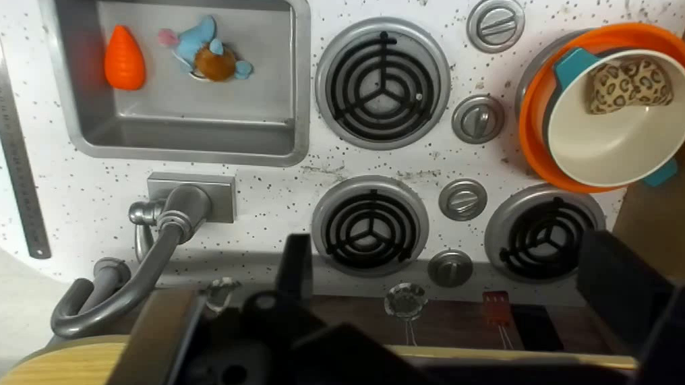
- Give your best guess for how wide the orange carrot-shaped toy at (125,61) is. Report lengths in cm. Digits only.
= 4.1
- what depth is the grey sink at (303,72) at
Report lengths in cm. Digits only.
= 49.5
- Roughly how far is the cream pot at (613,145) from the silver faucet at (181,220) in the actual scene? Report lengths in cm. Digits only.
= 43.3
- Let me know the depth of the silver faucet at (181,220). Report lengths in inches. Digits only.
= 19.2
